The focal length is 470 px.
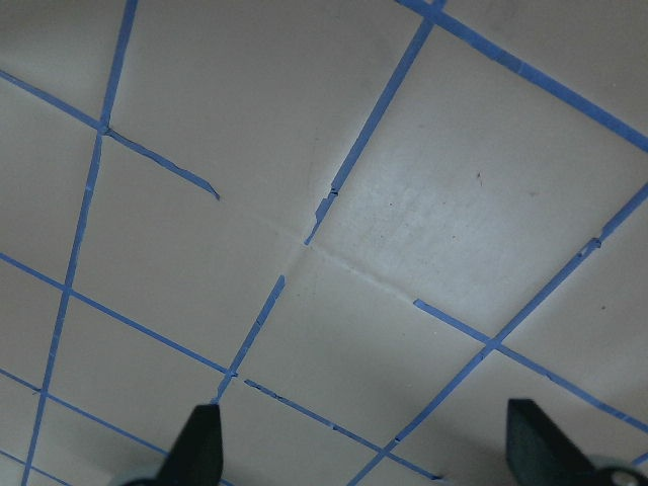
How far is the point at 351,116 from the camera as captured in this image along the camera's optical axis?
43.1 cm

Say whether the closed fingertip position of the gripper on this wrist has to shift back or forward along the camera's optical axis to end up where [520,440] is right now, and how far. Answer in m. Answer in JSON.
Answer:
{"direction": "back", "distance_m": 0.025}

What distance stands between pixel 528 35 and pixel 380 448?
538 millimetres

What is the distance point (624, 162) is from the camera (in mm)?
409

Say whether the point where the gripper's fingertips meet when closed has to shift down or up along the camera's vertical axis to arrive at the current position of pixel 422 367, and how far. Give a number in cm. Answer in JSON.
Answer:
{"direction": "down", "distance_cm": 9.0}

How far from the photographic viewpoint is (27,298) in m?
0.63

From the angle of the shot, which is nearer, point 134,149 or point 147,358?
point 134,149

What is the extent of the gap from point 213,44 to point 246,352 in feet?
1.22

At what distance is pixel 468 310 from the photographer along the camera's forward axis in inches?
20.25

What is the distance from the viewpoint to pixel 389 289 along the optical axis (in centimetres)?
51.9

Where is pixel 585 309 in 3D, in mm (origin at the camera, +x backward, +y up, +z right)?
(-488, -67, 271)

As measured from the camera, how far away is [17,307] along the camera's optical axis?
0.64m

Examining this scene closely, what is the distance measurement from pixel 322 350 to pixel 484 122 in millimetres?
327

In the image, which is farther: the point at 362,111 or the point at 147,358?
the point at 147,358

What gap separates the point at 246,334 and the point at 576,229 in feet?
1.28

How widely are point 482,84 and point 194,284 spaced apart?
0.38 meters

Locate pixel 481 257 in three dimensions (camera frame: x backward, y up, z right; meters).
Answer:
(-0.480, -0.013, 0.159)

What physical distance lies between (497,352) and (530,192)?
0.20 meters

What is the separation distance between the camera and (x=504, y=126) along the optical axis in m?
0.41

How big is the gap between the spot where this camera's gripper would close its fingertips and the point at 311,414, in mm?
517

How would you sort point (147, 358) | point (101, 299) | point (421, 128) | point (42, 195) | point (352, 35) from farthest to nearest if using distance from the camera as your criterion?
point (147, 358), point (101, 299), point (42, 195), point (421, 128), point (352, 35)

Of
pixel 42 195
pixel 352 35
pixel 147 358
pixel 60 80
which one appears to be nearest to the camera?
pixel 352 35

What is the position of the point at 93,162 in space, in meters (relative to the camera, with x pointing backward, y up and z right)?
(-0.502, 0.088, -0.248)

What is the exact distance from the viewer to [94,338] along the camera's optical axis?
64.5 cm

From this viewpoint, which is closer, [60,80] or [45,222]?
[60,80]

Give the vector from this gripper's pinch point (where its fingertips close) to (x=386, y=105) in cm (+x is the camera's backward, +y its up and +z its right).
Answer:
(-26.0, 18.2, 4.2)

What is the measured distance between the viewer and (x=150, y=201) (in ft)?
1.69
